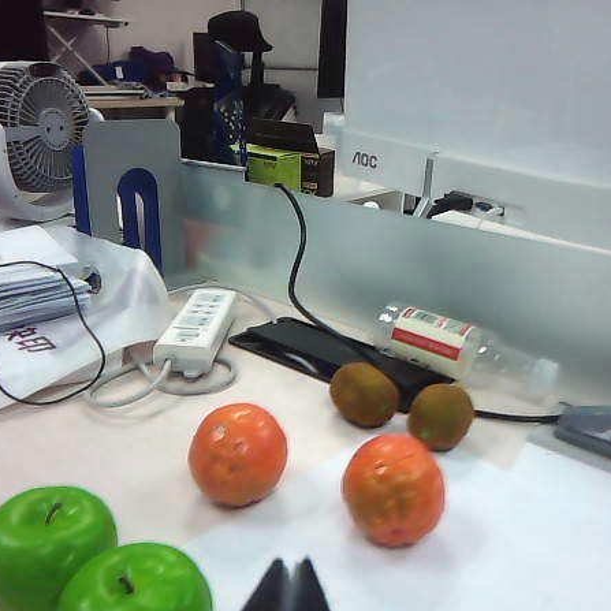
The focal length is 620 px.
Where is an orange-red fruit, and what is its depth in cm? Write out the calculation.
Position in the image: (392, 479)
Edges: (369, 440), (419, 539)
Size in pixels = √((419 − 369)² + (539 − 440)²) = 111 px
Physical size ≈ 7.6 cm
Depth = focal length × physical size ÷ size in pixels = 620 × 7.6 ÷ 111 = 42.5 cm
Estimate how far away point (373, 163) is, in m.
1.001
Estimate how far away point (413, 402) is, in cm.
57.7
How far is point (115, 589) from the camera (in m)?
0.318
